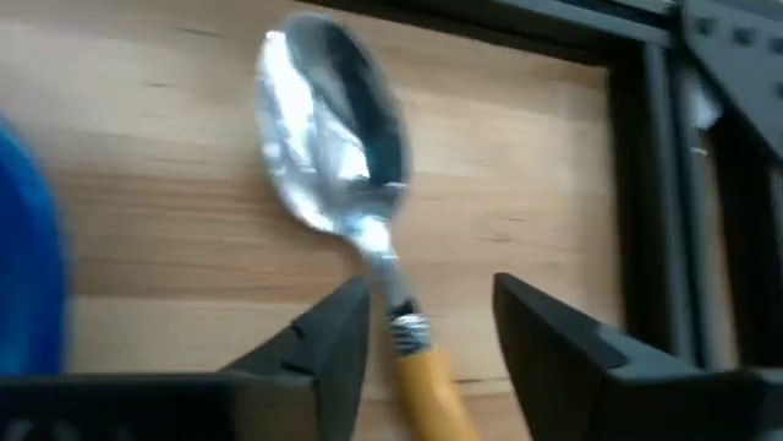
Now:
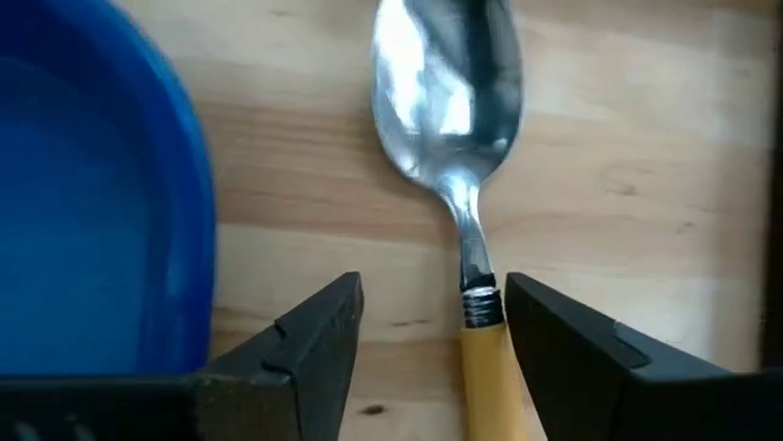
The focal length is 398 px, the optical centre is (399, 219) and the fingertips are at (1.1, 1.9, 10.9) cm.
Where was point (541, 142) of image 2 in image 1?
[424, 198]
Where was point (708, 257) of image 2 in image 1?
[578, 292]
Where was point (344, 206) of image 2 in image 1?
[237, 269]
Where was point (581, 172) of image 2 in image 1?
[461, 223]
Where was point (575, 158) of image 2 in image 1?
[455, 211]
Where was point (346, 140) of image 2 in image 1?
[237, 204]
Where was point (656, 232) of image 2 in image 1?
[531, 273]
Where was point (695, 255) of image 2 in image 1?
[567, 291]
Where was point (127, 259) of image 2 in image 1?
out of view
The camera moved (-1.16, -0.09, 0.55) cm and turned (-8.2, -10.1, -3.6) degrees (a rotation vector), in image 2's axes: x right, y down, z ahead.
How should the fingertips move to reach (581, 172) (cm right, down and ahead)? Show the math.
In image 1: (461, 223)
Lens distortion: small
Corrected for the turn = (461, 223) rotated by (8.2, 10.1, 3.6) degrees = (538, 171)
Parallax in x = 538 - 581 = -43 px
Pixels from centre = 538 - 399 = 139 px
Depth = (focal length × move right - pixels from centre × move ahead) / parallax = (398 × (-1.16) - 139 × 0.55) / (-43) = (-461.68 - 76.45) / (-43) = -538.13 / (-43) = 12.5 cm
Right of the camera = (x - centre x) × depth / focal length = (581 - 399) × 12.5 / 398 = 5.7 cm
Down from the camera = (y - centre y) × depth / focal length = (172 - 219) × 12.5 / 398 = -1.5 cm
From the fingertips = (right, down, depth) - fingertips = (5.7, -1.5, 12.5) - (1.1, 1.9, 10.9) = (4.6, -3.4, 1.6) cm
Between the fingers? no
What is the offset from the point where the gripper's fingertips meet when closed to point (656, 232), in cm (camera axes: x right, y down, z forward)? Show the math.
In image 1: (531, 273)
Lens distortion: small
Corrected for the turn = (531, 273) rotated by (8.2, 10.1, 3.6) degrees = (610, 229)
Parallax in x = 610 - 656 = -46 px
Pixels from centre = 610 - 399 = 211 px
Depth = (focal length × move right - pixels from centre × move ahead) / parallax = (398 × (-1.16) - 211 × 0.55) / (-46) = (-461.68 - 116.05) / (-46) = -577.73 / (-46) = 12.6 cm
Right of the camera = (x - centre x) × depth / focal length = (656 - 399) × 12.6 / 398 = 8.1 cm
Down from the camera = (y - centre y) × depth / focal length = (232 - 219) × 12.6 / 398 = 0.4 cm
From the fingertips = (right, down, depth) - fingertips = (8.1, 0.4, 12.6) - (1.1, 1.9, 10.9) = (7.0, -1.5, 1.7) cm
Between the fingers? no
